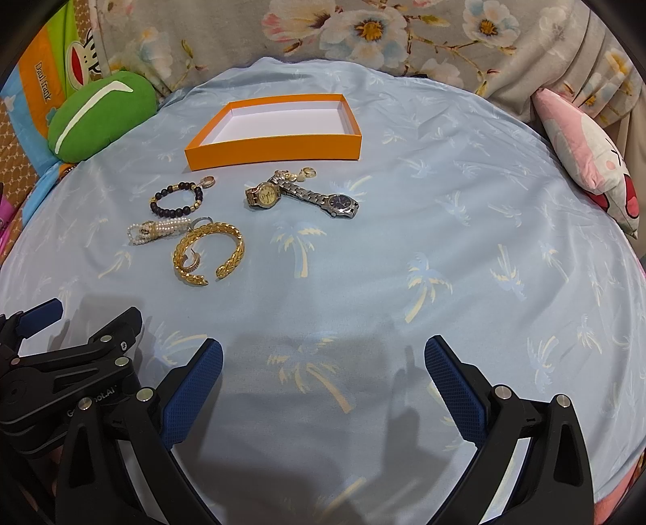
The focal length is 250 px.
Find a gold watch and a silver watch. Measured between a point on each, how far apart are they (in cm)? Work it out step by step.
Gold watch: at (265, 194), depth ≈ 20.6 cm
Silver watch: at (337, 204), depth ≈ 20.7 cm
Difference across the image ≈ 6.3 cm
Depth difference = 20.7 - 20.6 = 0.1 cm
Straight-line distance = sqrt(difference across the image^2 + depth difference^2) = sqrt(6.3^2 + 0.1^2) = 6.3 cm
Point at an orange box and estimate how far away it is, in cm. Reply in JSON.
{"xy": [250, 130], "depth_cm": 32.6}
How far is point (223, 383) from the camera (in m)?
0.12
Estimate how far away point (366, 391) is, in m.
0.12
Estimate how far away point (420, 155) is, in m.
0.28
